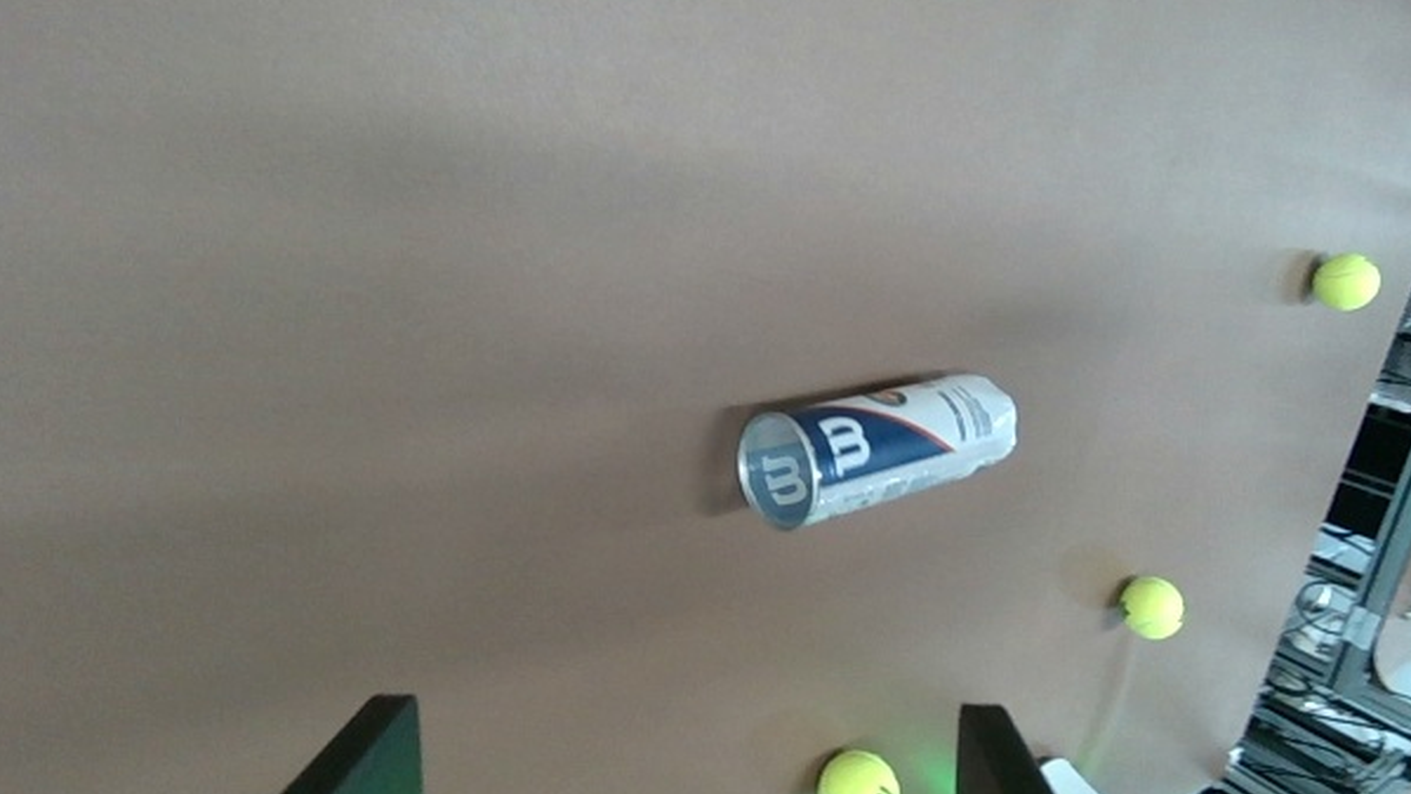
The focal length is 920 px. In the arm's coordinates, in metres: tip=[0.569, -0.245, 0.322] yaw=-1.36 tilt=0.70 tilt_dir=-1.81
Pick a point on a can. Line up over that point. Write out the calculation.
Can: pixel (846, 455)
Going straight down, the gripper lands at: (284, 345)
Offset right in the picture: about 0.284 m
Offset up in the picture: about -0.114 m
Picture right, in the arm's axes = (cos(yaw), sin(yaw)) = (cos(-1.36), sin(-1.36)) = (0.209, -0.978)
Picture up, in the arm's axes = (-sin(yaw), cos(yaw)) = (0.978, 0.209)
Move = offset right * picture right + offset up * picture up = 0.284 * (0.209, -0.978) + (-0.114) * (0.978, 0.209) = (-0.052, -0.302) m
Target = tip + move = (0.569, -0.245) + (-0.052, -0.302) = (0.517, -0.547) m
Length of the move = sqrt((-0.052)^2 + (-0.302)^2) = 0.306 m
Already lined up (within 0.02 m)? 0.306 >= 0.02, so no
